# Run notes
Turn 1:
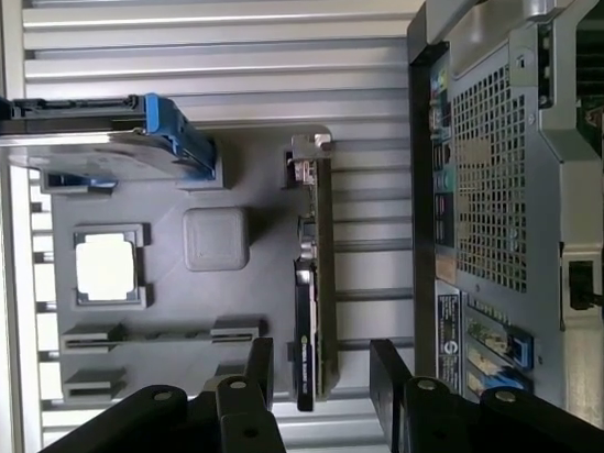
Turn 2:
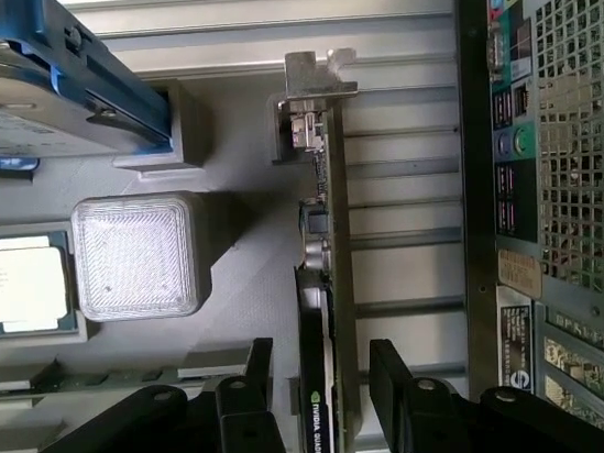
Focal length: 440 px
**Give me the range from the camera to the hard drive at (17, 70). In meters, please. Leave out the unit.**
0.096

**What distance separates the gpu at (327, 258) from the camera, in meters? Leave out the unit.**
0.166

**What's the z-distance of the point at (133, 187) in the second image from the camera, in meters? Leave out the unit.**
0.230

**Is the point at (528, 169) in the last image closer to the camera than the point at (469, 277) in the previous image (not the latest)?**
yes

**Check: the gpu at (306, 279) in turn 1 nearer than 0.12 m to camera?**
no

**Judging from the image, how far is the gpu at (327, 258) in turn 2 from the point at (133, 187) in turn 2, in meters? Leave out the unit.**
0.123

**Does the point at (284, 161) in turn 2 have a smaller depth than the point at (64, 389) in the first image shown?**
yes

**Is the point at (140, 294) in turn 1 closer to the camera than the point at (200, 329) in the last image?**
no

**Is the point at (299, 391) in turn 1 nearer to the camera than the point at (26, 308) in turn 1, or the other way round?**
point at (299, 391) in turn 1

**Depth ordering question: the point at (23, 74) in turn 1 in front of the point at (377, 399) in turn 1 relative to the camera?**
no

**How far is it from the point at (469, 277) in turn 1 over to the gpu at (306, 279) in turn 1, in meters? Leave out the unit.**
0.099

